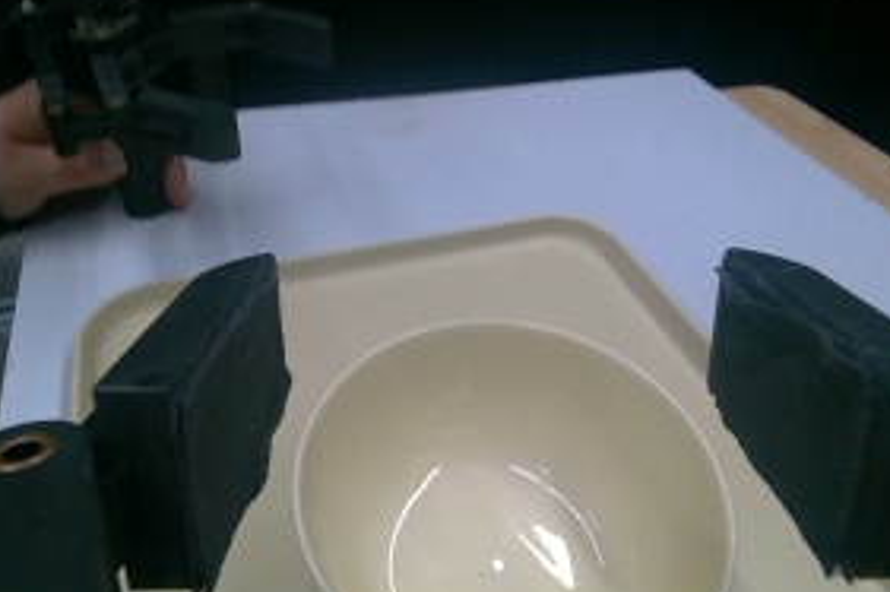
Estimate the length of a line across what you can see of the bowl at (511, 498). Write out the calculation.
Real size ≈ 12.0 cm
Opposite edges: (296, 478), (720, 478)
Size in the image = 720 − 296 = 424 px
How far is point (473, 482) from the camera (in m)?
0.260
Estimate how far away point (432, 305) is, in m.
0.339
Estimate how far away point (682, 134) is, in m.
0.500
